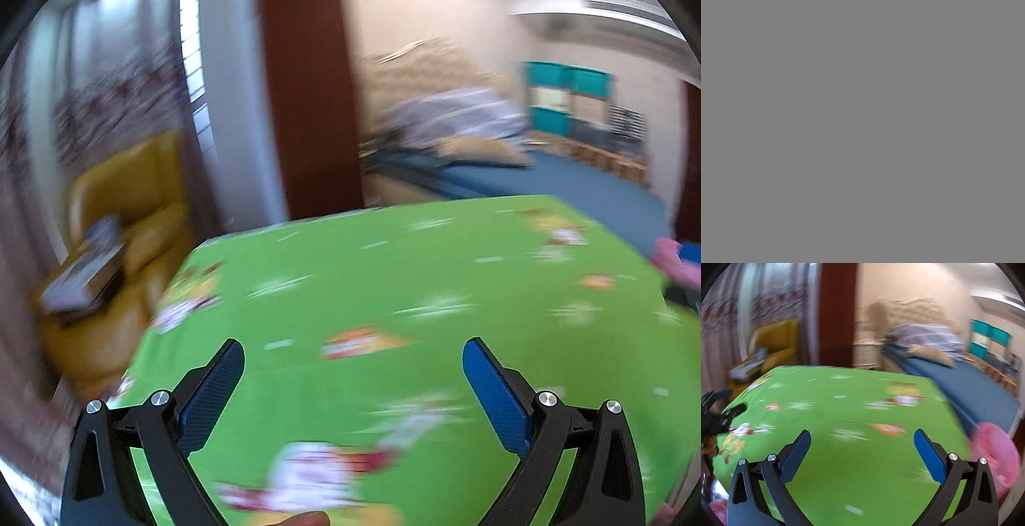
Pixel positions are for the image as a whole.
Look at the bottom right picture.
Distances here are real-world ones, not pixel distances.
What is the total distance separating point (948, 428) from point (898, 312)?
1.991 meters

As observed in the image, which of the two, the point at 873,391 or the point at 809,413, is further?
the point at 873,391

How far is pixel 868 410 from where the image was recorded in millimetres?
311

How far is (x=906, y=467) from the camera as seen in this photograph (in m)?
0.186

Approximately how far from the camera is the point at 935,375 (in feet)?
2.903

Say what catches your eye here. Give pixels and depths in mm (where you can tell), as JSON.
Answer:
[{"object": "pink-lined trash bin", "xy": [994, 457]}, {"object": "bed", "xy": [974, 388]}, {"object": "yellow armchair", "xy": [776, 343], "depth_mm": 1233}]

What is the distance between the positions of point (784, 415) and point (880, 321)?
1952 mm

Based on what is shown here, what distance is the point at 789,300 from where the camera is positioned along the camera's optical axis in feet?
3.867

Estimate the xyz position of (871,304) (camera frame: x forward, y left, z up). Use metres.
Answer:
(1.571, -0.150, 1.439)

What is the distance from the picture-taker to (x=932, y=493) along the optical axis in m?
0.137

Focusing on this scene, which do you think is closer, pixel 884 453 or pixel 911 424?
pixel 884 453

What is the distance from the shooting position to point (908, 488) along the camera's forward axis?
0.151m

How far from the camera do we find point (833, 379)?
0.441m

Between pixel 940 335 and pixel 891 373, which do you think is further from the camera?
pixel 940 335

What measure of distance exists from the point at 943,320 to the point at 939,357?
146.2 centimetres

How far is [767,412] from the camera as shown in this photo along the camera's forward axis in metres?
0.279

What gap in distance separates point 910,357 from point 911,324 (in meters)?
0.596

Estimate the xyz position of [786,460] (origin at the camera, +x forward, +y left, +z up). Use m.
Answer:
(0.064, 0.050, -0.043)
